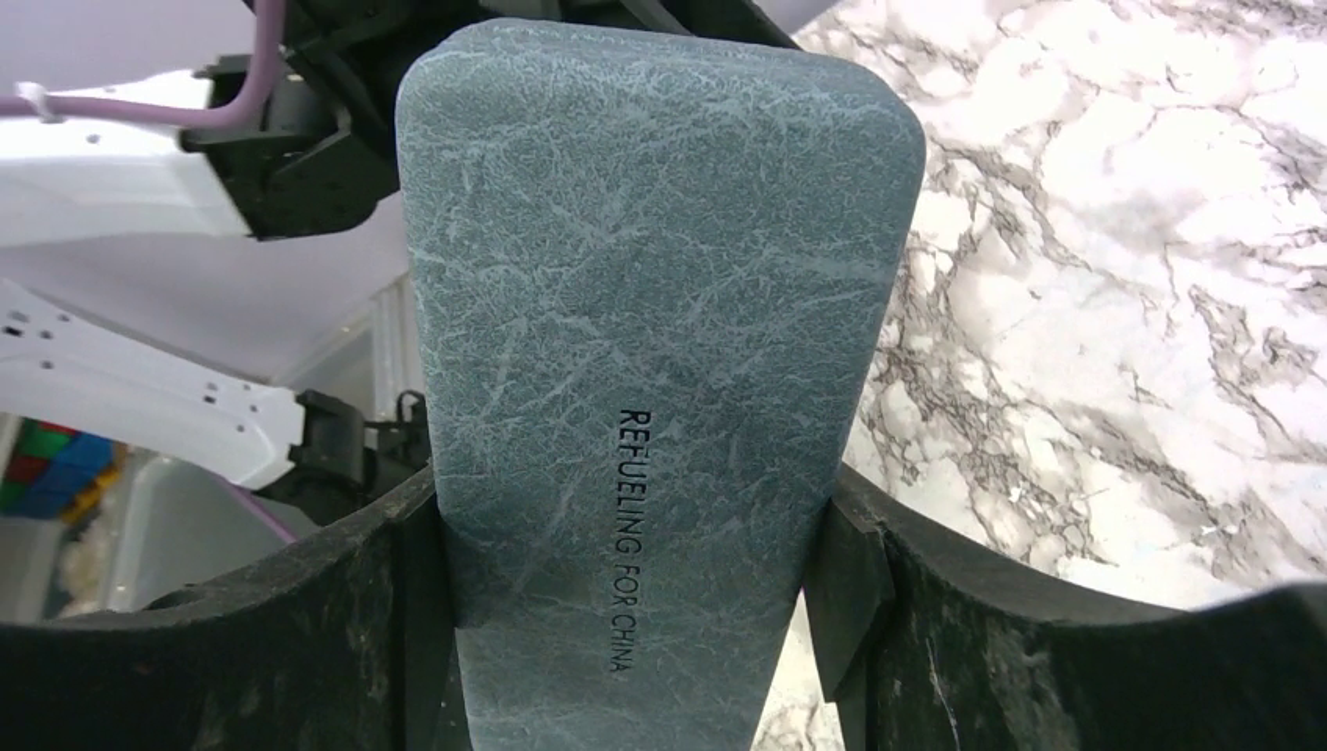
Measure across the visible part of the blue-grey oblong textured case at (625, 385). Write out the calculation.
True size ≈ 6.3 cm
Edge pixels: (427, 385), (861, 385)
Apparent size = 861 - 427 = 434 px
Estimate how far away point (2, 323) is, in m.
0.362
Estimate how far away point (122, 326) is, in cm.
73.4
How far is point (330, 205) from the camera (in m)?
0.312
